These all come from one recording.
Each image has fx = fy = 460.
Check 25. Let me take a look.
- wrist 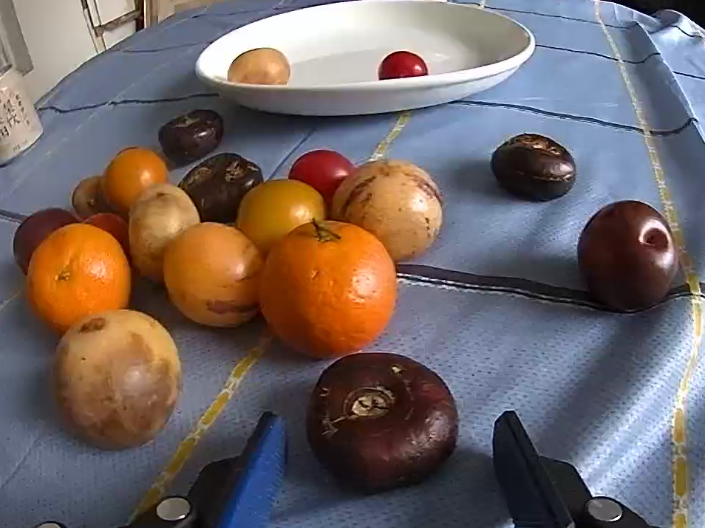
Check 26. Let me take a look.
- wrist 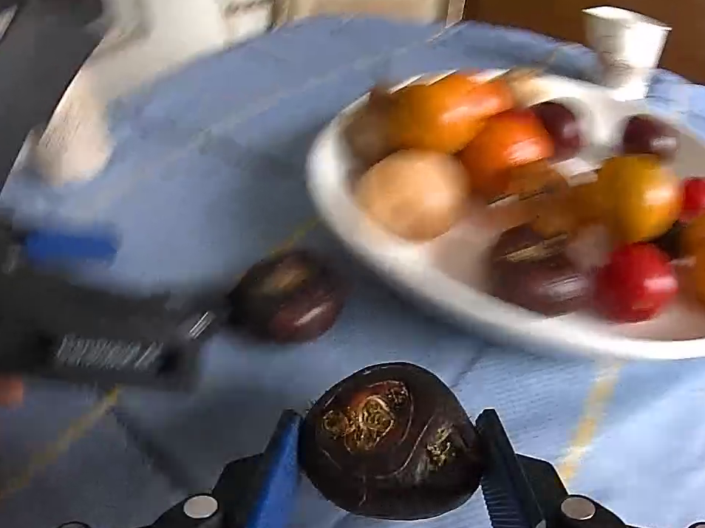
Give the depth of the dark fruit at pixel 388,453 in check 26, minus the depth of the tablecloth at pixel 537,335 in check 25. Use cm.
-5.1
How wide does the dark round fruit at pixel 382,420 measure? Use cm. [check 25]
4.0
